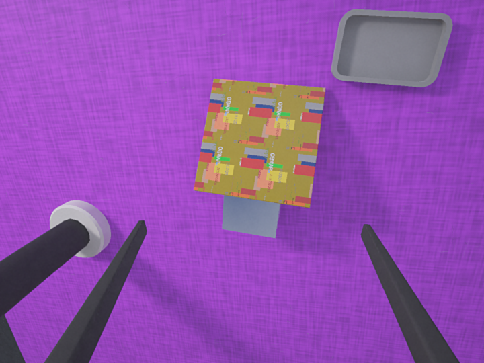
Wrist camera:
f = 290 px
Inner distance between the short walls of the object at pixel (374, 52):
8.7 cm
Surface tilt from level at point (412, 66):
0°
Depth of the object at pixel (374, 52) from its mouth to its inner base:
0.8 cm
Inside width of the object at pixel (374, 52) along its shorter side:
5.3 cm
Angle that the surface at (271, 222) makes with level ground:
0°
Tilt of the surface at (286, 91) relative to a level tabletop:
29°
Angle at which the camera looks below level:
66°
